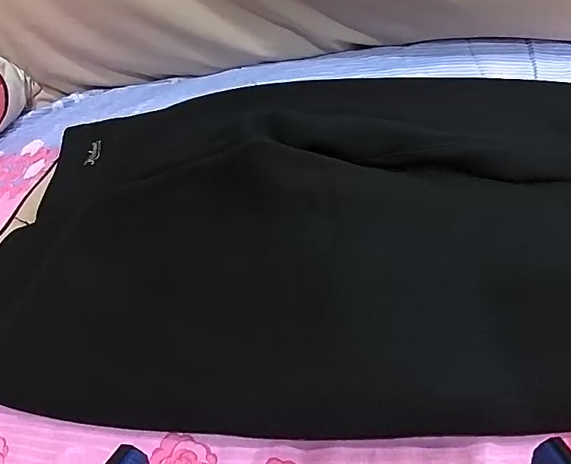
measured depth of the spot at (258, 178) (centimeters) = 32
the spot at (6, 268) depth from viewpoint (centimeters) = 33
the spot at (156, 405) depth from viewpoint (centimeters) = 22
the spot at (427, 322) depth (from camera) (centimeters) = 22
